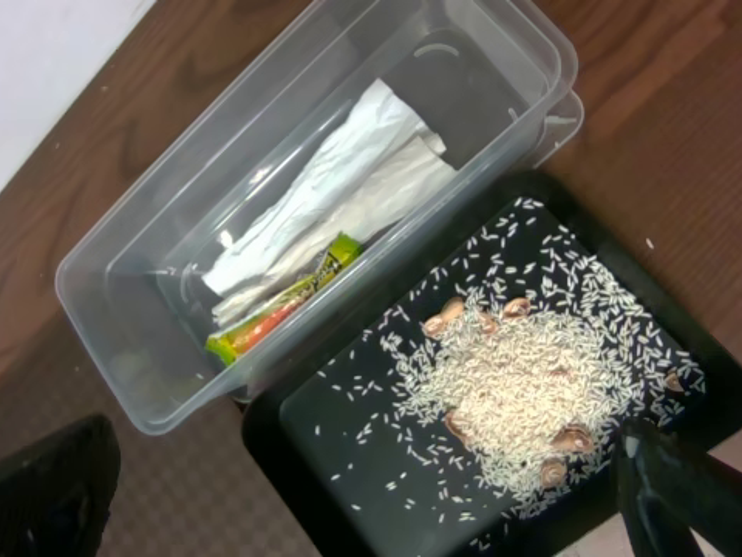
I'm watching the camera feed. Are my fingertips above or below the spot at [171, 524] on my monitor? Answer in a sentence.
The fingertips appear above the spot at [171, 524] in the photo.
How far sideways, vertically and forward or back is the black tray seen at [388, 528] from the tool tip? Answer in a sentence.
You'd move 2.0 cm right, 23.8 cm down and 17.7 cm forward.
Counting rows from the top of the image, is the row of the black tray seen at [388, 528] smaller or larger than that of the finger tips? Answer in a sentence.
The row number is larger for the black tray seen at [388, 528].
